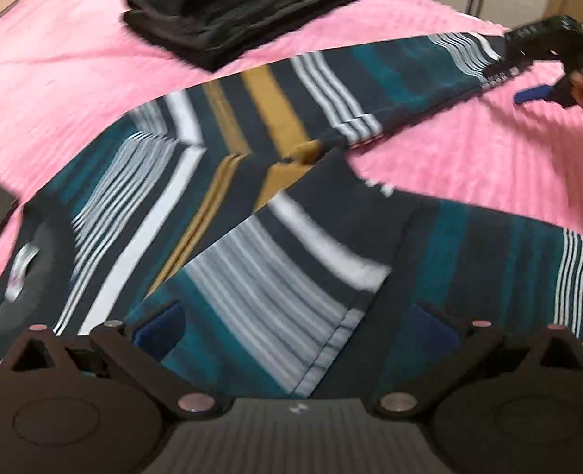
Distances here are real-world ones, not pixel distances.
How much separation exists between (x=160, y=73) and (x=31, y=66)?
39.1cm

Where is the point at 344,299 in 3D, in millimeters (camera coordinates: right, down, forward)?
(36, 43, 229)

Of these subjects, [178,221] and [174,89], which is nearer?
[178,221]

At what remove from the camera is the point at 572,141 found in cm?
31.1

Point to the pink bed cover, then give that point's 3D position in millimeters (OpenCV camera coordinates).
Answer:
[50, 78], at (-430, -272, 441)

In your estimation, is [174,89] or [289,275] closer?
[289,275]

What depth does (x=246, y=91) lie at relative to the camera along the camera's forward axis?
349 mm

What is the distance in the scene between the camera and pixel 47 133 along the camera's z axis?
1.191 feet

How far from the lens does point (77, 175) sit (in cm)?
30.5

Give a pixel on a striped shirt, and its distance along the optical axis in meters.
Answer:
(230, 184), 0.285 meters

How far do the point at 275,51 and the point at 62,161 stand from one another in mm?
306

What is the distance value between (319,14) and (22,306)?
21.56 inches

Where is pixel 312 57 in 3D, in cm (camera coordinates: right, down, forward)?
(2.4, -21.8, 37.2)

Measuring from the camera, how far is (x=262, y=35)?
1.346 feet

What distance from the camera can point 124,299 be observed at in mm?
246

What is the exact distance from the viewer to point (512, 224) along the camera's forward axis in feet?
0.832

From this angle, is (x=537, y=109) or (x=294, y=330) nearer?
(x=294, y=330)

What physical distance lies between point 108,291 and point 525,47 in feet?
1.482

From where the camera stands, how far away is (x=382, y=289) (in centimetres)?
23.6
